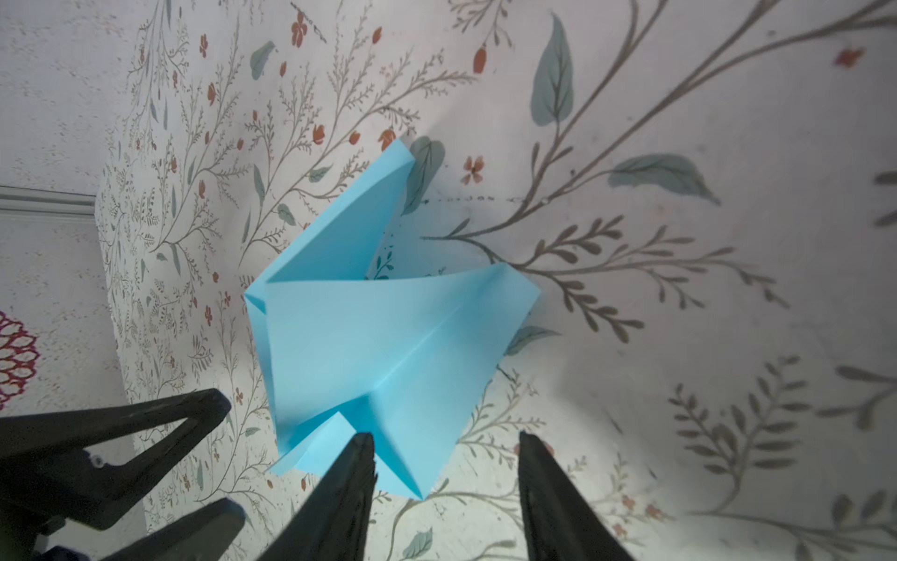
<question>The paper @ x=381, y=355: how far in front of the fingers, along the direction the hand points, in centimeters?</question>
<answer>about 4.3 centimeters</answer>
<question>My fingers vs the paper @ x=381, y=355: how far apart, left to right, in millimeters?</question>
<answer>26 millimeters left</answer>
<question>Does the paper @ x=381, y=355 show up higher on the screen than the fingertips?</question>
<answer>yes</answer>
